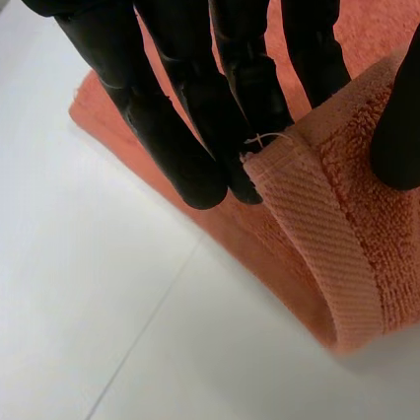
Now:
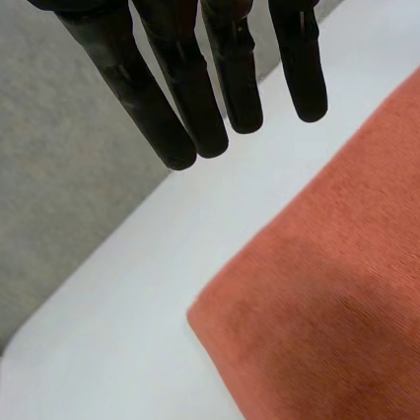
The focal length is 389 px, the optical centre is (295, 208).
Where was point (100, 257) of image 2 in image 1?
out of view
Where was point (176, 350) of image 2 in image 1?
[64, 150]
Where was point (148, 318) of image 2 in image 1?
[25, 132]
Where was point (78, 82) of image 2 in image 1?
out of view
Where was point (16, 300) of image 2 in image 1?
out of view
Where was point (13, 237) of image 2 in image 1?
out of view
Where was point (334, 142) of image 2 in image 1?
out of view
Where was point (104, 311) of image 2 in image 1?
out of view
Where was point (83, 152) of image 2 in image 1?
out of view
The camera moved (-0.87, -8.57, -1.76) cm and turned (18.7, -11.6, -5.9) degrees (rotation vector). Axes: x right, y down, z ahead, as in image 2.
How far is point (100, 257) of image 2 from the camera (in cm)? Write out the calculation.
Same point in image 1: out of view, so can't triangulate
Depth by eye ~ 60.6 cm
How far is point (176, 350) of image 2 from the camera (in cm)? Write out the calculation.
Same point in image 1: (64, 150)
Lens distortion: small
Corrected for the turn = (64, 150) rotated by (-18.7, 11.6, 5.9) degrees = (161, 260)
Parallax in y = 260 - 350 = -90 px
Pixels from centre = 260 - 208 = 52 px
Depth = (focal length * move down - pixels from centre * move ahead) / parallax = (389 * (-8.57) - 52 * (-1.76)) / (-90) = (-3333.73 - (-91.52)) / (-90) = -3242.21 / (-90) = 36.0 cm
